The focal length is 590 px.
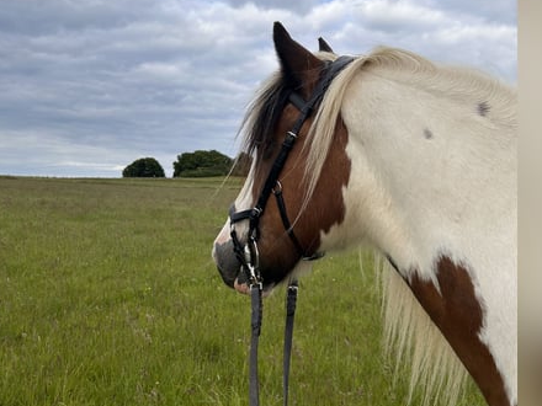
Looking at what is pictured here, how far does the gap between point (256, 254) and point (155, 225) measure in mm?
13700

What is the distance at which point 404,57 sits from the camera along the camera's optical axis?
236 centimetres

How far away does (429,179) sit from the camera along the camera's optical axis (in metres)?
2.05

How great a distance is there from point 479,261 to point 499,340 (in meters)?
0.24

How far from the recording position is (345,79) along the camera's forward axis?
2345mm

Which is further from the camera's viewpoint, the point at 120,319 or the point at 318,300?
the point at 318,300

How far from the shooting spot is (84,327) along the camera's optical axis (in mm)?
6095

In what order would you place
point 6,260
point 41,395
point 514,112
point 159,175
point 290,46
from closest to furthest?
point 514,112 → point 290,46 → point 41,395 → point 6,260 → point 159,175

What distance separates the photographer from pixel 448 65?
228 centimetres

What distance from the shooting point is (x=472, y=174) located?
1948mm

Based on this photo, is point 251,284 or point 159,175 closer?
point 251,284

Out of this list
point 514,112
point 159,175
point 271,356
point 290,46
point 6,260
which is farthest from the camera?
point 159,175

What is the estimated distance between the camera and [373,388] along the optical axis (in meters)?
4.75

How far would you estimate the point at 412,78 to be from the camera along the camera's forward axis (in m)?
2.27

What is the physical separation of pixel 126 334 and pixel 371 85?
14.3 feet

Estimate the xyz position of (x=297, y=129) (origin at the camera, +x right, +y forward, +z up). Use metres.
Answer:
(0.11, 2.53, 0.32)

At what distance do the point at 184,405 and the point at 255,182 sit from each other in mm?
2189

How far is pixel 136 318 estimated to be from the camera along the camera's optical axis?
6640 millimetres

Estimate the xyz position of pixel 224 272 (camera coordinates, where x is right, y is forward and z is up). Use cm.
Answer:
(-23, 294, -34)

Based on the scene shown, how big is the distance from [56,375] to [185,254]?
6.64 meters

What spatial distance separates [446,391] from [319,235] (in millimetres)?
885

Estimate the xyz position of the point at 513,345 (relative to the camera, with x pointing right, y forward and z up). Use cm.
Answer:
(72, 180, -42)
